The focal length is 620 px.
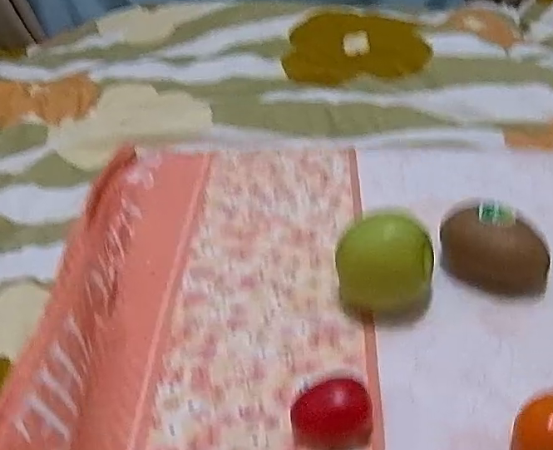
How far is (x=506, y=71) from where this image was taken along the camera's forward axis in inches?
37.26

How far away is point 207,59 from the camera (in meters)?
1.129

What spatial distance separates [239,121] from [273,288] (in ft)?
1.952

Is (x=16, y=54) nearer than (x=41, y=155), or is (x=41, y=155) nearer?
(x=41, y=155)

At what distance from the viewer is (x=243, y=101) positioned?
95.1cm

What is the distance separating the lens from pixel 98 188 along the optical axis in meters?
0.413

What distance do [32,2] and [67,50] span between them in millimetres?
373

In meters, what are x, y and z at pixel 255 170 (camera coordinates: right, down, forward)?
(-0.016, -0.041, 0.464)

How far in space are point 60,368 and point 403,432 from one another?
0.156 m

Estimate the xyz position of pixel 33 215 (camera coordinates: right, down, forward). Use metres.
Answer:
(-0.341, -0.022, 0.831)

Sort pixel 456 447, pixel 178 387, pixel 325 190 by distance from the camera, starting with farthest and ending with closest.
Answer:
pixel 325 190
pixel 178 387
pixel 456 447

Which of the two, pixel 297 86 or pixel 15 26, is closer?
pixel 297 86

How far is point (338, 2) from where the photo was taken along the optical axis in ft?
5.203

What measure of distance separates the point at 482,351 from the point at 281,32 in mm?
959

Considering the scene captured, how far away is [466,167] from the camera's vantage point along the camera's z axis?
0.448 m

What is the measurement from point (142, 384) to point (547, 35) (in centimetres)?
122.9

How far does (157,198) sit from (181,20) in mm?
931

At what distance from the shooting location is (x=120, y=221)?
0.400 metres

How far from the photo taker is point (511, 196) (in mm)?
414

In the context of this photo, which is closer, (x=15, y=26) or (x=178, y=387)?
(x=178, y=387)

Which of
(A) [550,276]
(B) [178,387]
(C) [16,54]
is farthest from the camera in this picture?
(C) [16,54]

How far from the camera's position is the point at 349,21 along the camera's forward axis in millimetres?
1123

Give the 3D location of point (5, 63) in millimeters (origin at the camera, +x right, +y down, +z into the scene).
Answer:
(-606, -381, 1279)
